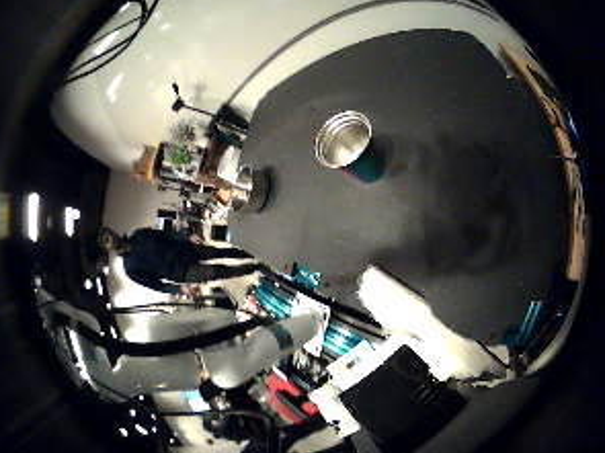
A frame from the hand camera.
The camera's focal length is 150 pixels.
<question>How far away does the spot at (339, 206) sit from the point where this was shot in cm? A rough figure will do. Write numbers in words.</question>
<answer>thirty-six centimetres</answer>
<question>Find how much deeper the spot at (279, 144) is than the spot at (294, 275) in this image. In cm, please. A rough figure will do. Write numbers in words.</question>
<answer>twelve centimetres</answer>
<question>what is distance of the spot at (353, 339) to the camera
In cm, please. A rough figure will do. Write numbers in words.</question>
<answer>thirty-eight centimetres</answer>
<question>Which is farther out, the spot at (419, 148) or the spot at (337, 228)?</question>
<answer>the spot at (337, 228)</answer>
